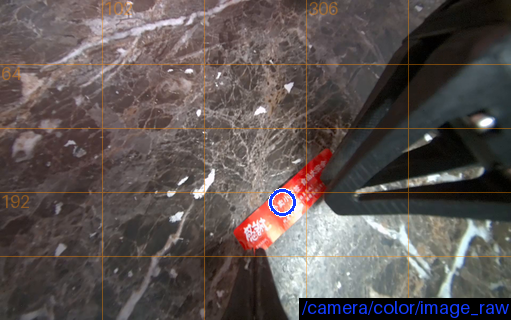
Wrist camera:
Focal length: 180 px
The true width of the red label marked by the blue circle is 21mm.
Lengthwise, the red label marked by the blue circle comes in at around 64mm.
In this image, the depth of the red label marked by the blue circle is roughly 110mm.
